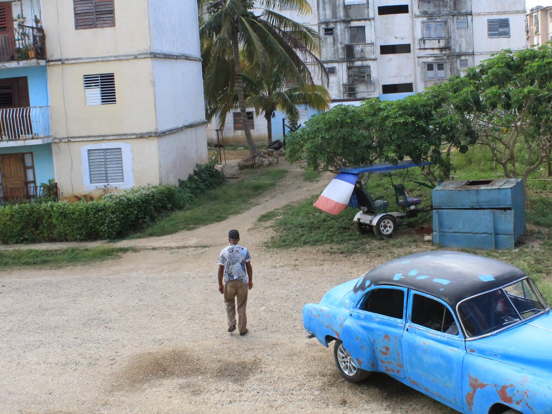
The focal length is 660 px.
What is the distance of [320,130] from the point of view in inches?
631

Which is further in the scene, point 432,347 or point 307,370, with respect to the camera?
point 307,370

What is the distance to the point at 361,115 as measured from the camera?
16183 millimetres

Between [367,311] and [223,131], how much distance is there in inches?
1364

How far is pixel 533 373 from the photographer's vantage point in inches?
228

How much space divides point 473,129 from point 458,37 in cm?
2584

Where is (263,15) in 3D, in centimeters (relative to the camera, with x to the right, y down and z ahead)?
(-52, -794, 2718)

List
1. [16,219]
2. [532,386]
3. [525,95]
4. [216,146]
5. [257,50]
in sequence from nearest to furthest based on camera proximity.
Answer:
[532,386]
[525,95]
[16,219]
[257,50]
[216,146]

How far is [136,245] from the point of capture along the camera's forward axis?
17182 mm

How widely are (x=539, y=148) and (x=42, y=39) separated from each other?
601 inches

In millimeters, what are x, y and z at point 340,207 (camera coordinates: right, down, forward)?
(1480, 4, 15047)

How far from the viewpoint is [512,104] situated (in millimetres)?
15065

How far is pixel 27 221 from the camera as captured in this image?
1827cm

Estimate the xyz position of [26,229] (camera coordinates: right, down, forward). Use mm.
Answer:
(-6804, 620, 18329)

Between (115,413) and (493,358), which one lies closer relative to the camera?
(493,358)

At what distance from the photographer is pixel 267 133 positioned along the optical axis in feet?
136

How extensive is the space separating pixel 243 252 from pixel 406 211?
24.4 ft

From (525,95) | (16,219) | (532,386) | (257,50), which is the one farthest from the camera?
(257,50)

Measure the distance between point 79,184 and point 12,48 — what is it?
4869 mm

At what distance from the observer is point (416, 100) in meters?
15.9

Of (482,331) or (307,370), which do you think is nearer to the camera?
(482,331)

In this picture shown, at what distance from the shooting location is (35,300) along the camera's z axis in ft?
42.0

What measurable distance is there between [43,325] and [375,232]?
766 cm
